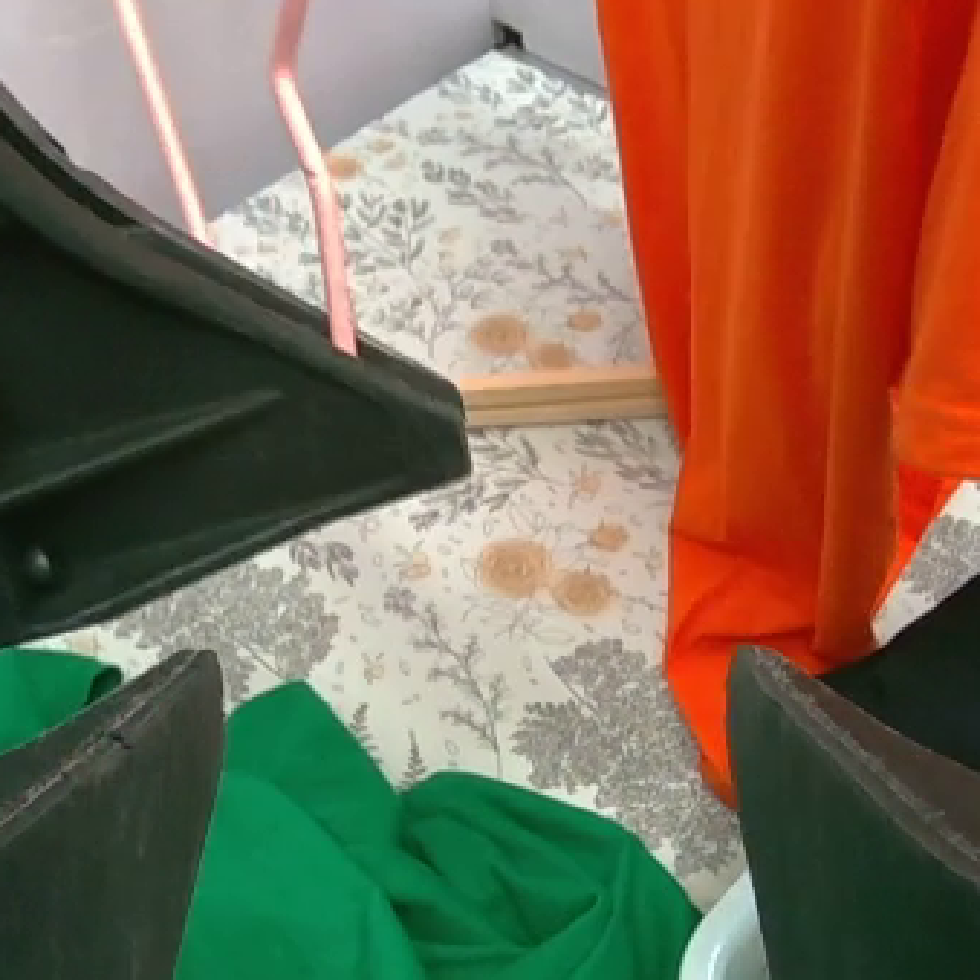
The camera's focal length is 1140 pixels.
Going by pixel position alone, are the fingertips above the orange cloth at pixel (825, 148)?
No.
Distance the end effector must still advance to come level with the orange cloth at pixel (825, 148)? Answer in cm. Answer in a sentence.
I'd say 25.1 centimeters.
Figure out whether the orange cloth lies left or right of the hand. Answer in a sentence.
For the orange cloth, it's right.
